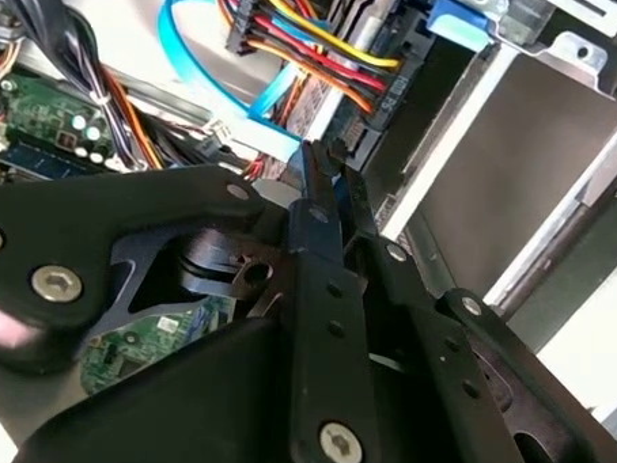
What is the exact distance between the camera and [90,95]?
0.24 metres

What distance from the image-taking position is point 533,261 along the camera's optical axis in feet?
0.59

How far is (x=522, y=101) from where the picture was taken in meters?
0.26

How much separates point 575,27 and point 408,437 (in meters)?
0.13

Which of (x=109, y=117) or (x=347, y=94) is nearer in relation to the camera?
(x=347, y=94)

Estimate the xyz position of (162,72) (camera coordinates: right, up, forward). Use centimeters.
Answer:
(-8.6, 9.3, 30.9)

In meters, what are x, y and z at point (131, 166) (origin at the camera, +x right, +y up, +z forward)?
(-0.095, 0.035, 0.282)

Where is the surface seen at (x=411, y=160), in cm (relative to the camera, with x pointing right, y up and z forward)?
(3.4, 2.3, 17.8)

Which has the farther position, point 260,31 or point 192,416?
point 260,31

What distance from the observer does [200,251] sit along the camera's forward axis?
10.6cm

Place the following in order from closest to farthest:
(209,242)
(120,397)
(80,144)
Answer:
(120,397), (209,242), (80,144)

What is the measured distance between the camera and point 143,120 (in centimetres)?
25.6

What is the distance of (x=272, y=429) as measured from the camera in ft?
0.23

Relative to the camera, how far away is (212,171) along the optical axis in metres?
0.12

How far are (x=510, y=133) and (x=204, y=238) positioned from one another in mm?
196

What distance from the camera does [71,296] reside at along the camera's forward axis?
69 millimetres

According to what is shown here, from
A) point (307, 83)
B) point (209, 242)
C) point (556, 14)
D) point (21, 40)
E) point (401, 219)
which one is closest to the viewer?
point (209, 242)

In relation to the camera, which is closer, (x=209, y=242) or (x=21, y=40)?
(x=209, y=242)

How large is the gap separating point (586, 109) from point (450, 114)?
0.07 m

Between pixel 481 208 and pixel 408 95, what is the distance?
0.11 m

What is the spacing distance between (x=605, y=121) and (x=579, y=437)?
0.444ft

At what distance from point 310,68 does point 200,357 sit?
103 mm

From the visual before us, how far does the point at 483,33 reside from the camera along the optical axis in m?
0.15
